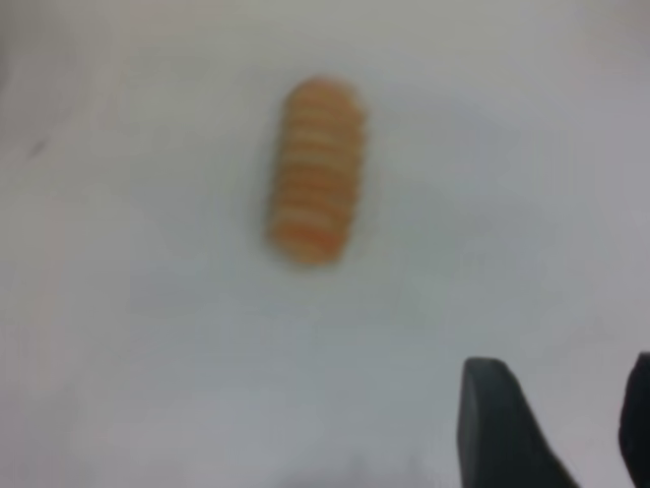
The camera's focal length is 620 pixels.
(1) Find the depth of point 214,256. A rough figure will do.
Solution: approx. 0.43 m
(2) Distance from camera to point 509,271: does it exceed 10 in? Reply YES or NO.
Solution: YES
